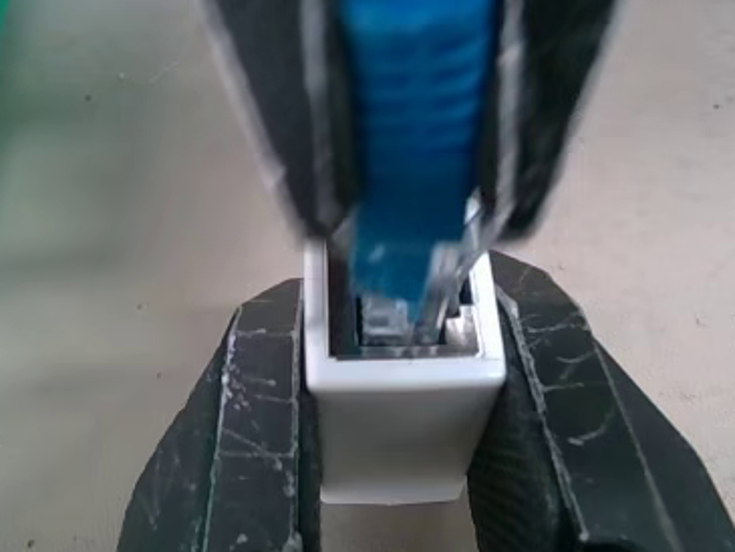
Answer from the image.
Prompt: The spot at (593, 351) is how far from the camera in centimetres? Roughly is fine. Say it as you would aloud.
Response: eight centimetres

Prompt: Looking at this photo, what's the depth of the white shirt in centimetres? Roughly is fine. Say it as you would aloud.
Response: no white shirt in this image

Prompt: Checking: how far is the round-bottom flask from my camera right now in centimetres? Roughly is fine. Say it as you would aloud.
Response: not in this picture

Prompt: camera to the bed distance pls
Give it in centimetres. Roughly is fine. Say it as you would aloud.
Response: no bed in this image

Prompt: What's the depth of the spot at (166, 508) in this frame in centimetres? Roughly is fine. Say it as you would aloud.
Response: six centimetres

